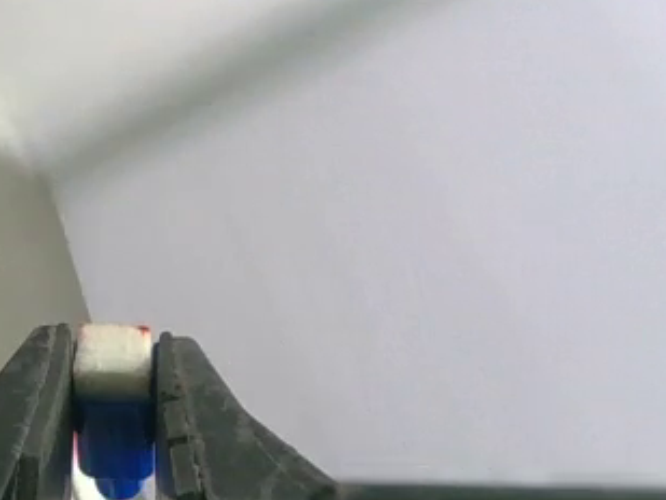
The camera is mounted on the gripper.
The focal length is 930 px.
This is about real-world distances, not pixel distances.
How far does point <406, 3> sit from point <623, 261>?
roughly 11.2 inches
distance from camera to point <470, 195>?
roughly 31.1 inches
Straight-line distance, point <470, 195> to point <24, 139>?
roughly 15.5 inches
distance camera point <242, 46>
roughly 33.3 inches
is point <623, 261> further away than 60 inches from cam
no
